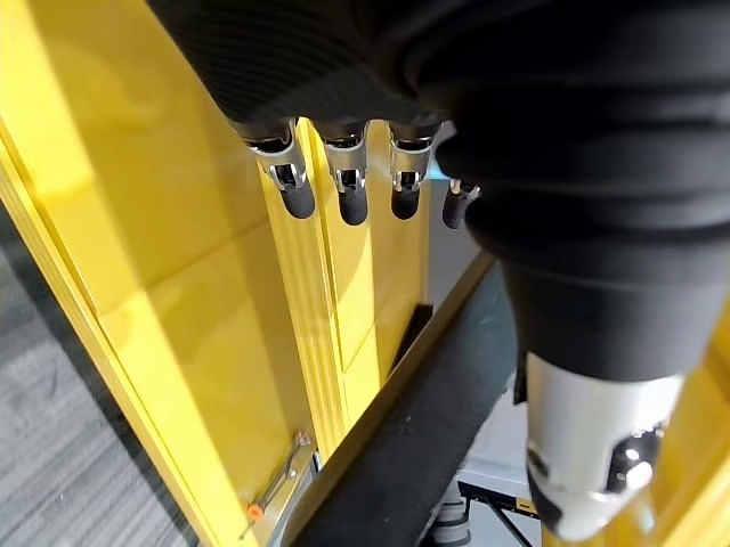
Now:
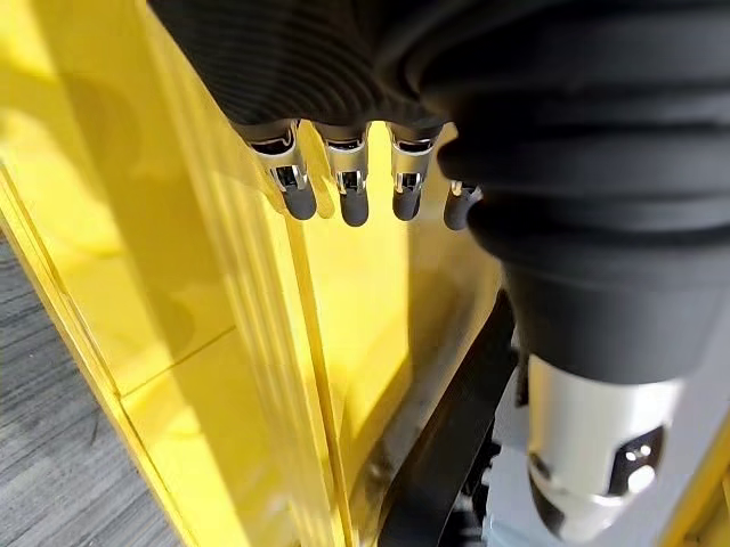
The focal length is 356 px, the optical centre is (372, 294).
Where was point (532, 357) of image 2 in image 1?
on the gripper
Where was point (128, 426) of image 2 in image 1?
[105, 353]
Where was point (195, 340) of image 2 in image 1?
[161, 271]
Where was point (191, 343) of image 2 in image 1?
[158, 274]
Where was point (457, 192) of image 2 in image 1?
on the gripper
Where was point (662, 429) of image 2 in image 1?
on the gripper
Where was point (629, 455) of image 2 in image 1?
on the gripper
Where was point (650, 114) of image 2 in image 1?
on the gripper
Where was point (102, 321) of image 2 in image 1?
[74, 245]
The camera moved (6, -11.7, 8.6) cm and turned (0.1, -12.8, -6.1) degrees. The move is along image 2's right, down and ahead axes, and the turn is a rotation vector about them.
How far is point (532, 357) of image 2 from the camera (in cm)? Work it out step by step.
Match in image 1: it moves with the camera, so can't triangulate
Depth by eye: about 6.7 cm
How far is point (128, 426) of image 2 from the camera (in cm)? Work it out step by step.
Match in image 1: (105, 353)
Lens distortion: small
With the camera's turn undone = (105, 353) rotated by (-0.1, 12.8, 6.1) degrees = (209, 325)
Disparity in y = 325 - 426 = -101 px
Pixels from centre = 325 - 294 = 31 px
Depth = (focal length * move down - pixels from centre * move ahead) / disparity = (356 * (-11.7) - 31 * 8.6) / (-101) = (-4165.2 - 266.6) / (-101) = -4431.8 / (-101) = 43.9 cm
